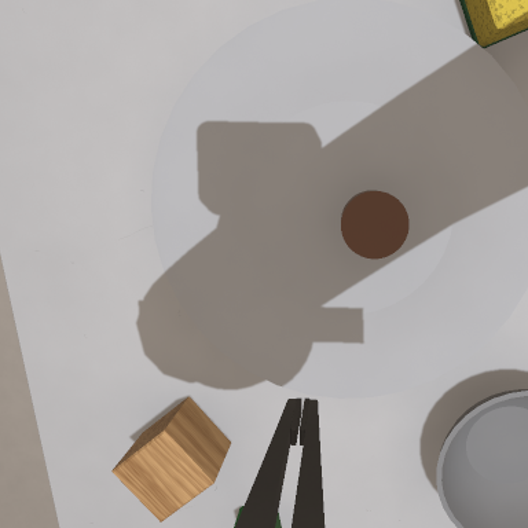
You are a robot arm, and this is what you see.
Q: How far in the gripper's pointing direction does the block at (173, 459) lie beyond the fingertips in centimetres?
A: 8.3cm
Q: Is the separation between the cylinder at (374, 224) and the tool tip below 20cm?
A: yes
Q: Homework: in the wrist camera image, how far above or below the gripper axis is the block at (173, 459) in centimetres?
A: down: 7.9cm
Q: Give the depth of the surface at (362, 117) relative to the camera. Answer in centimetres.
A: 23.6cm
Q: Q: lateral offset of the block at (173, 459) from the end effector's fingertips. Answer in centimetres.
A: left: 7.8cm
